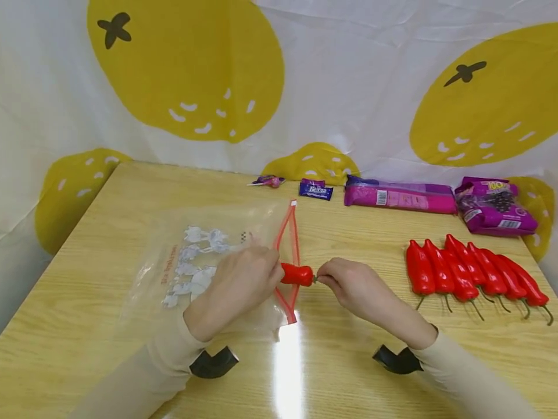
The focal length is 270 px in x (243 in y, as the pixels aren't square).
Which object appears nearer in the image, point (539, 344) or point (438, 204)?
point (539, 344)

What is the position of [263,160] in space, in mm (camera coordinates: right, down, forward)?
(-35, -130, 641)

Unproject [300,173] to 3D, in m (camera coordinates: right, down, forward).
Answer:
(0.054, -0.101, 0.673)

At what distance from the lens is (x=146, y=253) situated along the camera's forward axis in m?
0.510

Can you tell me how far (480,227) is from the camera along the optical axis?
0.629 m

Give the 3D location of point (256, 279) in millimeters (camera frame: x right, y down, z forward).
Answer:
(-28, 97, 335)

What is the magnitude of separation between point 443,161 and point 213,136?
541mm

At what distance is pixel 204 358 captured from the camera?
334 millimetres

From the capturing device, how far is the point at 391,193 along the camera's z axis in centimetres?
65.0

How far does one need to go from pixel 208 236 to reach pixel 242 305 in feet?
0.776

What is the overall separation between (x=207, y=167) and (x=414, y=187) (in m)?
0.525

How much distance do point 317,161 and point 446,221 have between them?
1.209 feet

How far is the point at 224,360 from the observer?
33.5 cm

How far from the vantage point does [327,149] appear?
60.8 cm

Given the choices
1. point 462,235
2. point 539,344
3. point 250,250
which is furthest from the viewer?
point 462,235

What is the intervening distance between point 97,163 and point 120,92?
17.8 centimetres

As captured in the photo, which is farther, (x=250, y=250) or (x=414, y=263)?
(x=414, y=263)

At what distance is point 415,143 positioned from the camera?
1.926ft

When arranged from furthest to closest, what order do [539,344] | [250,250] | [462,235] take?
[462,235] > [539,344] > [250,250]

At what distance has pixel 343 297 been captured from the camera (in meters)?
0.370

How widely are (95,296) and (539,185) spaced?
0.996 metres

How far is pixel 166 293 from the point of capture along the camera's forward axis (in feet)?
1.534

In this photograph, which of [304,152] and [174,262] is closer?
[174,262]
